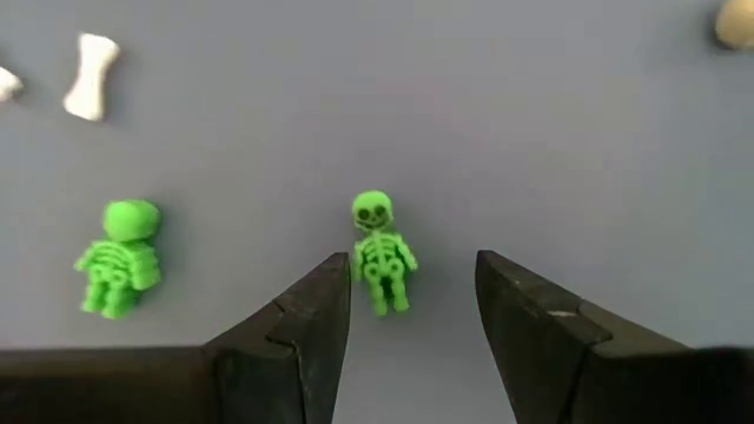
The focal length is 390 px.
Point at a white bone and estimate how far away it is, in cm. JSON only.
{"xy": [90, 59], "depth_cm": 11.3}
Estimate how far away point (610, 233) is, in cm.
11.3
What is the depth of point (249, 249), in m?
0.12
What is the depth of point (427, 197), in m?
0.12
